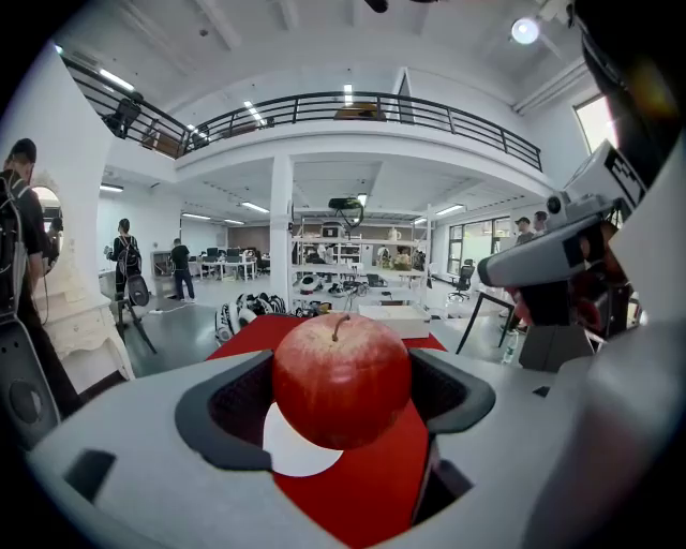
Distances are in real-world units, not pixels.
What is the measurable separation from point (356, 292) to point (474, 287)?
458.0 centimetres

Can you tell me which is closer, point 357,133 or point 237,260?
point 357,133

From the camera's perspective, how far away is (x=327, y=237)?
2323 millimetres

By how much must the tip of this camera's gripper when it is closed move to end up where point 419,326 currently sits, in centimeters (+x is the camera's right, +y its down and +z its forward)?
(24.7, 12.7, 38.7)

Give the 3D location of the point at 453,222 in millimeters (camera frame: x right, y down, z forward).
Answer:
(4488, -2035, 5675)

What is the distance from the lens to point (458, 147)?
175.7 cm

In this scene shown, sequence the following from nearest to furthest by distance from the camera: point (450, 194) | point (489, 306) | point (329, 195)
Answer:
point (489, 306), point (450, 194), point (329, 195)

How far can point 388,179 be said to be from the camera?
10.567ft

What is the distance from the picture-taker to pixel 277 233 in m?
2.101

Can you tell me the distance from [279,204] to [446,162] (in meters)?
2.477

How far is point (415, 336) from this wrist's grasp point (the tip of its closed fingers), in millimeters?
488

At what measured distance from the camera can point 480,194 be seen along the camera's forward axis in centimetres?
322.0

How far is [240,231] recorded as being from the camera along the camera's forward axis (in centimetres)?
610.0

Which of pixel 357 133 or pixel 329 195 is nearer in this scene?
pixel 357 133

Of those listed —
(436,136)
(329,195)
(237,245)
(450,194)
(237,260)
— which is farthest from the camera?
(237,245)

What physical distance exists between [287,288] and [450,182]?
3.977 metres

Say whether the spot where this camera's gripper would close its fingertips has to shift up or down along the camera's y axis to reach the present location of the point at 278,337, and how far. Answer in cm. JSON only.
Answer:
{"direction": "down", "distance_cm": 16.6}

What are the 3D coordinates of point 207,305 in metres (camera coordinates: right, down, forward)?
(-2.879, 0.692, 2.804)

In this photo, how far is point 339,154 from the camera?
6.436ft

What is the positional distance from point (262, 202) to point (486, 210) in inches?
293.21

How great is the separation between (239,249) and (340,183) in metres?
4.354

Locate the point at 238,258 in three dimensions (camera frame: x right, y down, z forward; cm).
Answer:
(-384.7, -49.8, 532.6)

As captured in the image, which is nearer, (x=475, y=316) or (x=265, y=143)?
(x=475, y=316)

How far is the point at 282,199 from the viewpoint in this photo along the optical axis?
2031mm

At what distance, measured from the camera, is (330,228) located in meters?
2.325

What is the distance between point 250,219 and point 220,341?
582.4 centimetres

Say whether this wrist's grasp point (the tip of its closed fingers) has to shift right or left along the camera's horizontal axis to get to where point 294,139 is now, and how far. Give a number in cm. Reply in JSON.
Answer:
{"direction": "left", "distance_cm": 70.9}
